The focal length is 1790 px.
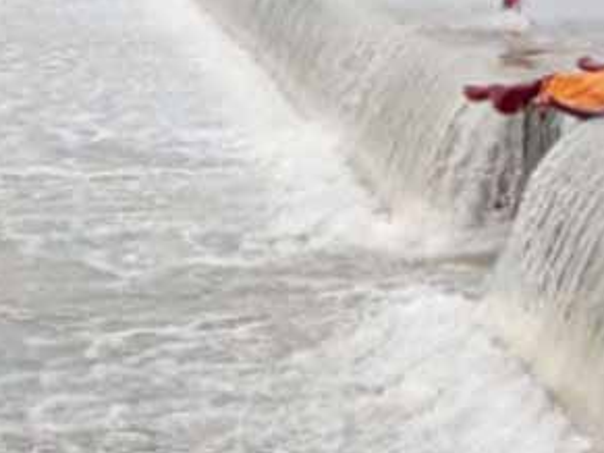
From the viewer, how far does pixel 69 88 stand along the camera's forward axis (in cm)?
1429

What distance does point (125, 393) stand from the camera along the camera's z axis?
23.0 ft

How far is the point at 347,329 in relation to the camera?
7743 mm

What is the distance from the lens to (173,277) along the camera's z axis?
8.62 meters

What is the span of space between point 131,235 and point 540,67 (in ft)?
8.40

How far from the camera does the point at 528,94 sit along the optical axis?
28.6 feet

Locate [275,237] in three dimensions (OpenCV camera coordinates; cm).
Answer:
(-14, 6, 939)

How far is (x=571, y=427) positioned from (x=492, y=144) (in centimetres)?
294

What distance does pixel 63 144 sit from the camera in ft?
38.8

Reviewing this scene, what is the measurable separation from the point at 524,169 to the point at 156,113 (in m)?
4.69

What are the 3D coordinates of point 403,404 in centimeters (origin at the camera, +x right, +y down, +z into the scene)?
(39, 68, 687)

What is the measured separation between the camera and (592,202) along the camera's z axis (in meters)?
7.08

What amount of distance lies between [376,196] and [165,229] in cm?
139

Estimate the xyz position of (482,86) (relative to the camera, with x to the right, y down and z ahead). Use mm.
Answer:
(929, -723, 9208)

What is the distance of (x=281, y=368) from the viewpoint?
724 cm

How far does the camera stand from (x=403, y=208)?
32.1 feet
